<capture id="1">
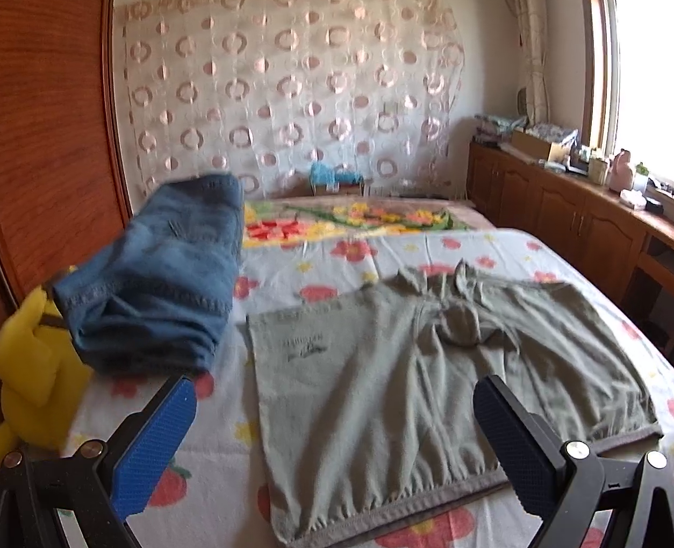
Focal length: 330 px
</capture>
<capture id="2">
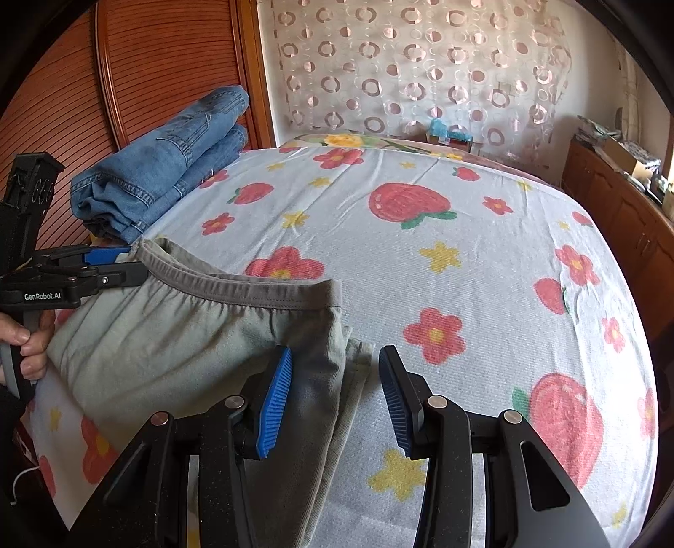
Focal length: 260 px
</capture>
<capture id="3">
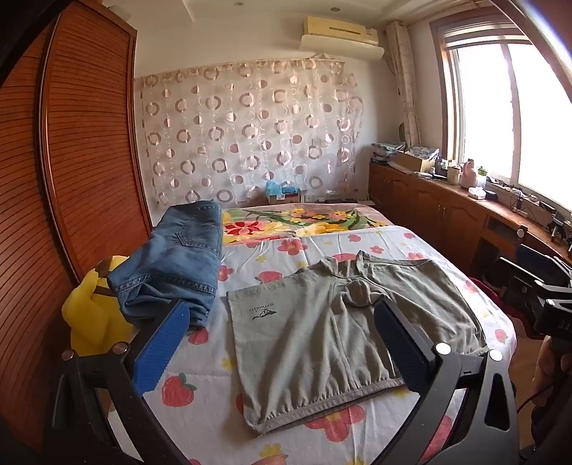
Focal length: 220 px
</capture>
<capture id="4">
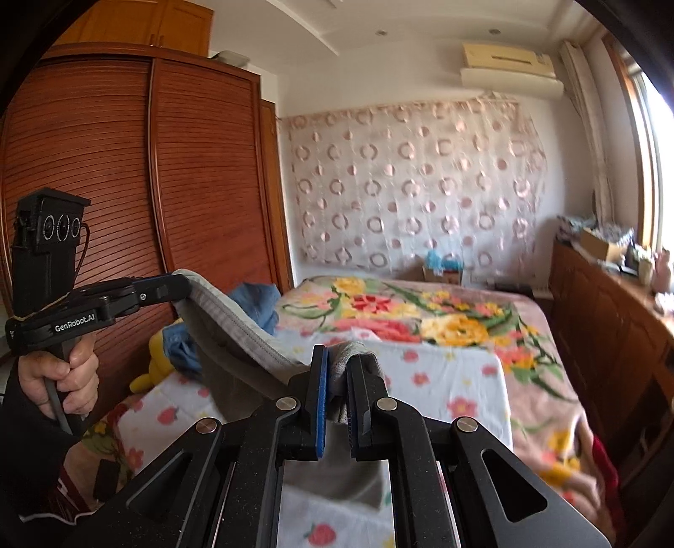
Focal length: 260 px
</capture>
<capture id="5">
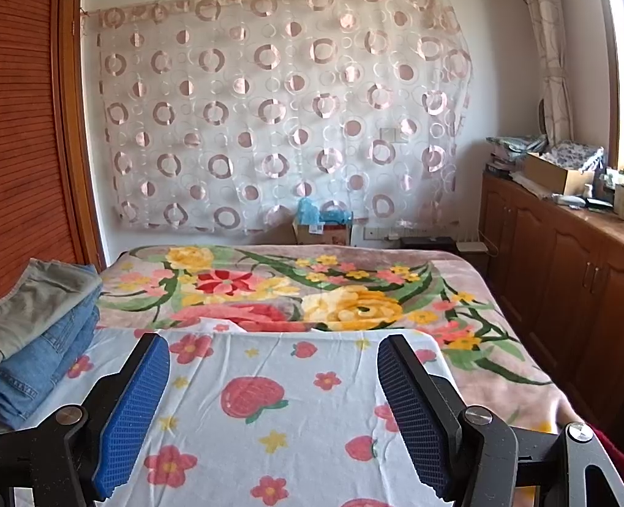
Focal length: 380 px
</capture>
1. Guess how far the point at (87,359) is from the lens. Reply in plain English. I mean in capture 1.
I'd say 23.0 cm.
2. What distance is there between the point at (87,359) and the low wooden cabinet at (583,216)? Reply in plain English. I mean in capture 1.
Roughly 168.2 cm.
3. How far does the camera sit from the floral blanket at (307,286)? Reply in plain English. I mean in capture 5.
The floral blanket at (307,286) sits about 116.9 cm away.
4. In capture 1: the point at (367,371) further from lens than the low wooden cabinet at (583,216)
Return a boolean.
false
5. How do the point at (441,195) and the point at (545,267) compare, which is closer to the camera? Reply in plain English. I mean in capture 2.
Going with the point at (545,267).
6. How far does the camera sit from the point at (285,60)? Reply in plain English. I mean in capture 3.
Maybe 155.0 cm.
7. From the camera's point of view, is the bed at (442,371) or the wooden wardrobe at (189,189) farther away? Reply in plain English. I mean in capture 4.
The wooden wardrobe sits farther back.
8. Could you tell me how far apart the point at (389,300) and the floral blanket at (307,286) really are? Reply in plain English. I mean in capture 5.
Looks like 25.7 cm.
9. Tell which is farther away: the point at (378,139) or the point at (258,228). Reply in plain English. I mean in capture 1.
I think the point at (378,139).
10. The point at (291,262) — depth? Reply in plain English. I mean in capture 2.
Close to 18.5 cm.
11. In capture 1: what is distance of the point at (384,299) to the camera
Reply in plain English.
36.6 cm.
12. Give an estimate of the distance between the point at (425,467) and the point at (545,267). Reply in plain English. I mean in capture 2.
Estimated: 17.3 cm.
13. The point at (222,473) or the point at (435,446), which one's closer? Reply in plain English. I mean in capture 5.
The point at (435,446) is in front.
